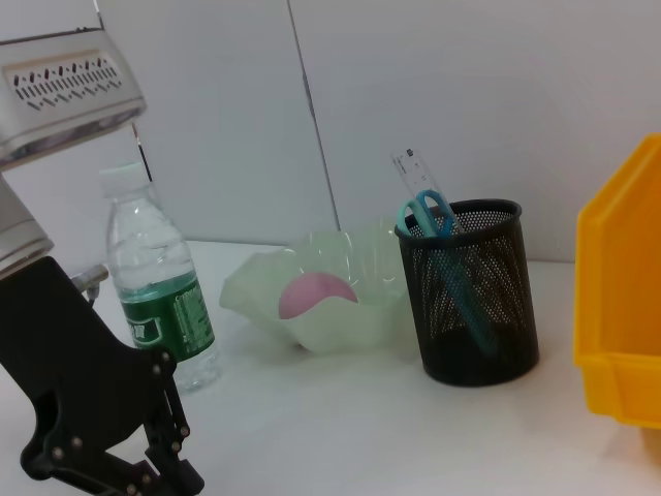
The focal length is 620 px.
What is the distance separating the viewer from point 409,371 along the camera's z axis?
0.452 metres

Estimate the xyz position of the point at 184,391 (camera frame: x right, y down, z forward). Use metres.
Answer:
(-0.119, 0.110, 0.487)

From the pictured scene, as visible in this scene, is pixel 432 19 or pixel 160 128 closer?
pixel 432 19

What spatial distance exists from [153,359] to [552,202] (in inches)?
15.83

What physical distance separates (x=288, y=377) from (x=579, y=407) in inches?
8.34

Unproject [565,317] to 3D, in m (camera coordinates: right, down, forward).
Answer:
(0.175, 0.052, 0.484)

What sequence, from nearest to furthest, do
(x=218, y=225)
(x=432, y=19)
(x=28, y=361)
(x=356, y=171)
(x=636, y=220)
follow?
(x=28, y=361) → (x=636, y=220) → (x=432, y=19) → (x=356, y=171) → (x=218, y=225)

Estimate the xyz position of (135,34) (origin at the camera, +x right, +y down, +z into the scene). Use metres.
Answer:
(-0.286, -0.305, 0.895)

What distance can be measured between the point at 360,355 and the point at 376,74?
30.8cm

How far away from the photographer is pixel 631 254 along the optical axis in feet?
1.138

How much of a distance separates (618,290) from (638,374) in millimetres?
52

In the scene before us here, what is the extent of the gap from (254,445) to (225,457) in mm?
19

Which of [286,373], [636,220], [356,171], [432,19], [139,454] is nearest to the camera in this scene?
[636,220]

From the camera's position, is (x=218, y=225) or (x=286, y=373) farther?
(x=218, y=225)

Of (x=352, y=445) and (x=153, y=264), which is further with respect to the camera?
(x=153, y=264)

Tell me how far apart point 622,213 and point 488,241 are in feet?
0.252

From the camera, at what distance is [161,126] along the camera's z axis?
0.938m

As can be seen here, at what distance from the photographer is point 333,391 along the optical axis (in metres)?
0.448

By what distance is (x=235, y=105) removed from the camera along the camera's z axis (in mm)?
810

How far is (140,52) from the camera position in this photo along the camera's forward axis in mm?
902

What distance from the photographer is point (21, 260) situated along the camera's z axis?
0.275 m

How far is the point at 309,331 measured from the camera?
0.473m

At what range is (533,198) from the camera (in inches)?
23.06
